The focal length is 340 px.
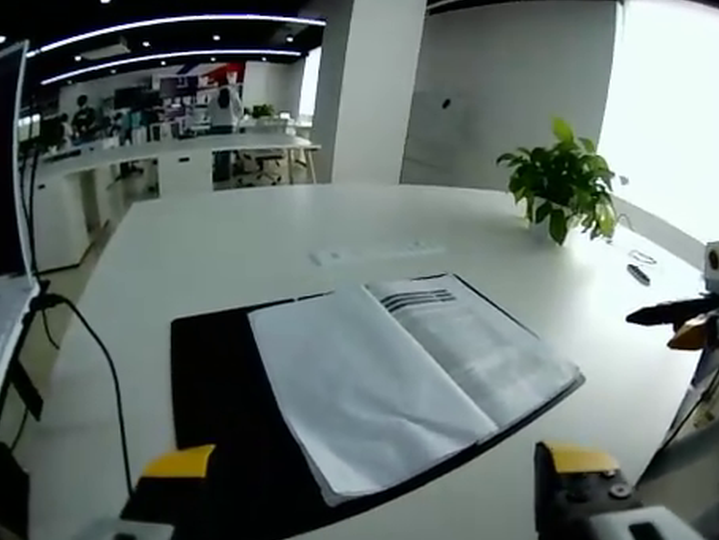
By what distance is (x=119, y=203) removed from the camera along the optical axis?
338.4 centimetres

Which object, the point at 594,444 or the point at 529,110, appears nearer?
the point at 594,444

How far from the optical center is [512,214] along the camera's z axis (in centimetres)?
115.2

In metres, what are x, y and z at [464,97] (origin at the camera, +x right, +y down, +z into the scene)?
(1.068, -1.837, 3.057)

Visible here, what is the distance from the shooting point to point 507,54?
98.67 inches

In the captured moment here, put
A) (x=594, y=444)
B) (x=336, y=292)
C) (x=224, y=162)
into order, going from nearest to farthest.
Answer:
(x=594, y=444) < (x=336, y=292) < (x=224, y=162)

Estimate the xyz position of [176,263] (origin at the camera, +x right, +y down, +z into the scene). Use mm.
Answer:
(-343, -18, 561)

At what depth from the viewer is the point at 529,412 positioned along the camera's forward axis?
1.038 feet

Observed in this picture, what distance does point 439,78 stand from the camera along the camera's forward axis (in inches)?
131.18

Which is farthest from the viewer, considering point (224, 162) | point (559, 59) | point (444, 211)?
point (224, 162)

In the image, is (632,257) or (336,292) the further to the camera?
(632,257)

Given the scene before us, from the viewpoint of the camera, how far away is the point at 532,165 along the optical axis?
0.881 m

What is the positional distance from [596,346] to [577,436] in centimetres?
22.7

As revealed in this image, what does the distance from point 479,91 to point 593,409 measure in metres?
3.381

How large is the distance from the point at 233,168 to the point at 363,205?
156.77 inches

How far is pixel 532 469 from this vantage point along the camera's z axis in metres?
0.254

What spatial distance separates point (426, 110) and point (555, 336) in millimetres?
3719

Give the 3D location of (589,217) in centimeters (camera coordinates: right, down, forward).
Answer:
(70.7, -17.8, 84.9)

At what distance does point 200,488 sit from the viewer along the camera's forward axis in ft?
0.229

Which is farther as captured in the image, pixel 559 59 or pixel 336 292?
pixel 559 59

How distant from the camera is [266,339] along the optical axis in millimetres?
403

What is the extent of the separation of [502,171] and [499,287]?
262.4 cm

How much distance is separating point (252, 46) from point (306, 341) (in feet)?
24.213
